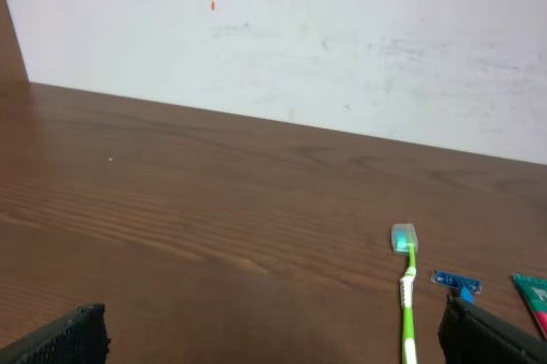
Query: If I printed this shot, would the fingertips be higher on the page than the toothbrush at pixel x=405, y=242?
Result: no
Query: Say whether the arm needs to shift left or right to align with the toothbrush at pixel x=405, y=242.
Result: right
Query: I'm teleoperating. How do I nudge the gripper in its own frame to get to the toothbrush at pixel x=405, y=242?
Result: 140 mm right, 127 mm down and 228 mm forward
